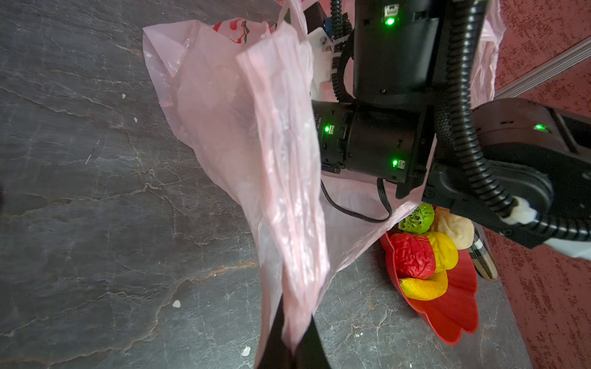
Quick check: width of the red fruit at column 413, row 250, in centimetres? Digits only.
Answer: 5.7
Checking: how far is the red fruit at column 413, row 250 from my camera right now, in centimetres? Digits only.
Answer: 31.2
